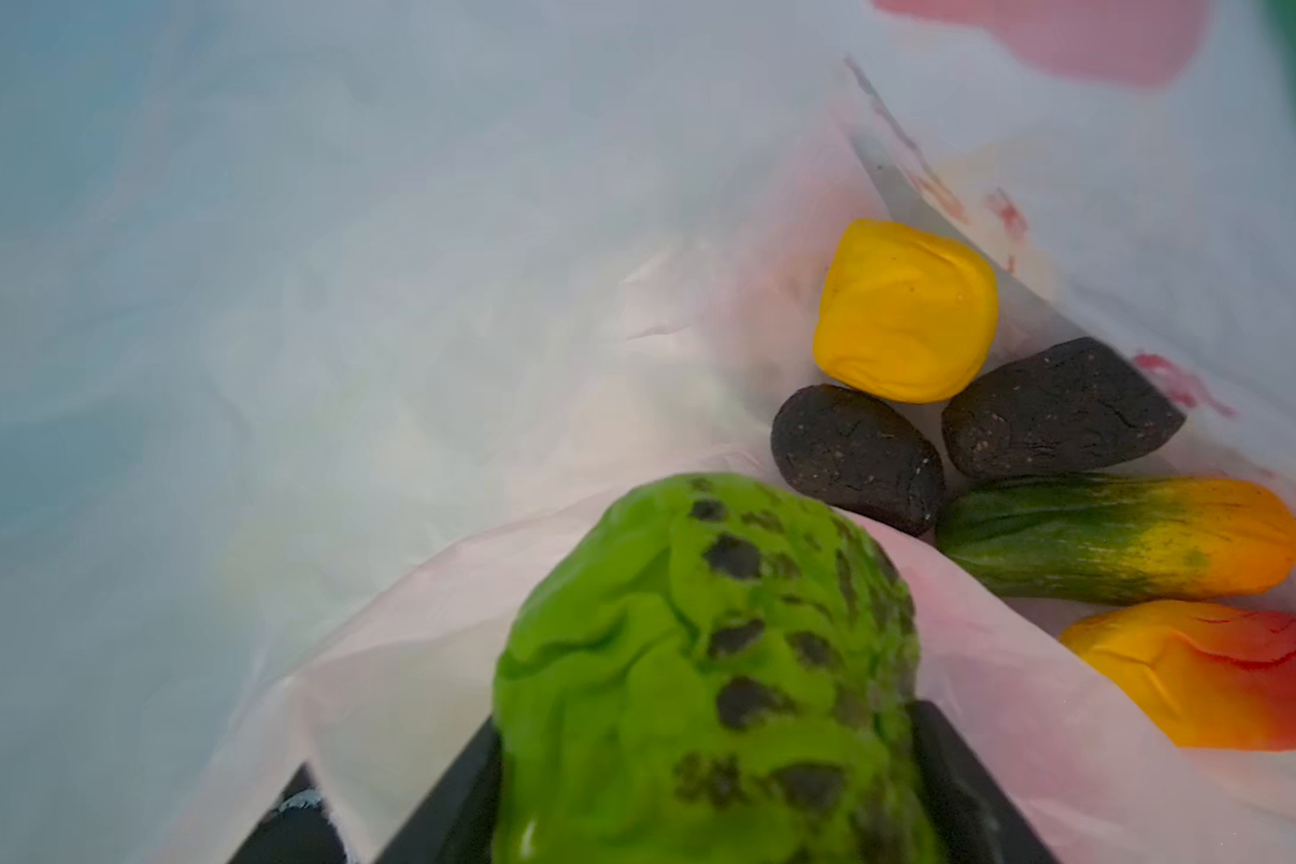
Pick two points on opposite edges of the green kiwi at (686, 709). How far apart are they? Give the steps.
Actual size: about 5.7 cm
Edges: (493, 709), (908, 709)
Apparent size = 908 - 493 = 415 px
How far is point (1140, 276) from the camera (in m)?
0.26
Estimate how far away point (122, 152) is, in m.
0.39
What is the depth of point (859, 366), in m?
0.24
